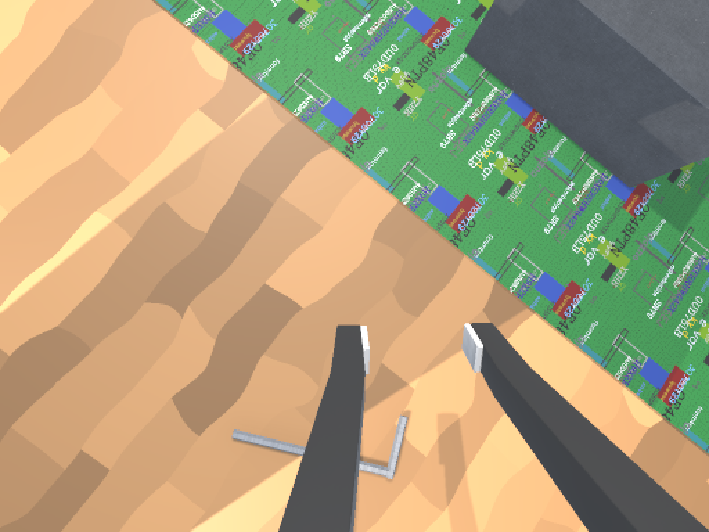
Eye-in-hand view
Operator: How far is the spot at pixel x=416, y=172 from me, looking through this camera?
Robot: 99.4 centimetres from the camera.
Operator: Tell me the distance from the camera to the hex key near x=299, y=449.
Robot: Estimated at 19.9 centimetres.
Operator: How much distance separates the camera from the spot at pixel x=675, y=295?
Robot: Roughly 103.4 centimetres from the viewpoint.
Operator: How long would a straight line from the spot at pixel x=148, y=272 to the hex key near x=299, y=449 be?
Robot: It comes to 10.9 centimetres.
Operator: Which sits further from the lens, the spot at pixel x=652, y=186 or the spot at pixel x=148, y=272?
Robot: I'd go with the spot at pixel x=652, y=186.
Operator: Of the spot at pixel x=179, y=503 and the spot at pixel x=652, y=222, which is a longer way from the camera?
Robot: The spot at pixel x=652, y=222 is more distant.
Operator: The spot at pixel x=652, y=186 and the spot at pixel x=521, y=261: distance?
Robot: Just about 40.3 centimetres.
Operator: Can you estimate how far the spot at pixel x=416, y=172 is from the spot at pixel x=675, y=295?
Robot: Roughly 69.2 centimetres in a straight line.
